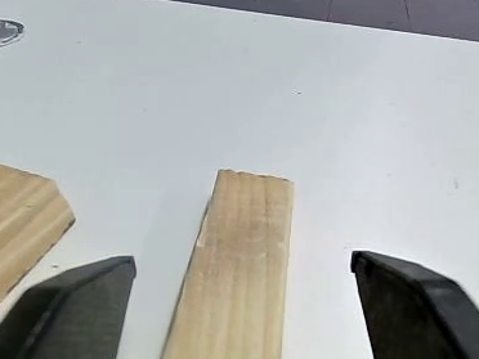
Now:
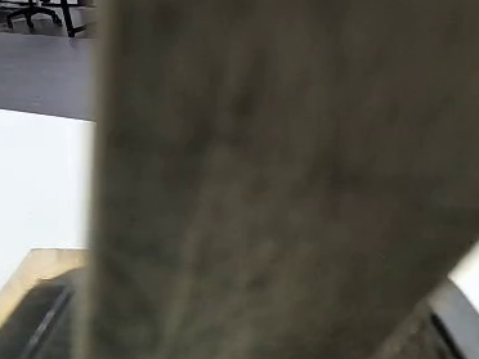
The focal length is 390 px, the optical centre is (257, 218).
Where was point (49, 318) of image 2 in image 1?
on the gripper
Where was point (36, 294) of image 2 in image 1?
on the gripper
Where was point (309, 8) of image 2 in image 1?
out of view
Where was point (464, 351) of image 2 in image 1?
on the gripper
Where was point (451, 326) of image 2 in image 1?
on the gripper
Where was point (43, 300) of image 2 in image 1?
on the gripper
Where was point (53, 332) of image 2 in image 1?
on the gripper
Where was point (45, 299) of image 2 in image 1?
on the gripper
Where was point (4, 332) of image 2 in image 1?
on the gripper
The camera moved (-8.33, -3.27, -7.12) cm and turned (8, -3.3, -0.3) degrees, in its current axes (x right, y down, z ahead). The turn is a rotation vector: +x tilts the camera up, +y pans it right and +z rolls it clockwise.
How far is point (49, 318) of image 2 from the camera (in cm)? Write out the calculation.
In image 1: it moves with the camera, so can't triangulate
Depth by eye ≈ 6.6 cm
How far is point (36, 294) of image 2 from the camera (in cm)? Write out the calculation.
In image 1: it moves with the camera, so can't triangulate
Depth by eye ≈ 7.1 cm
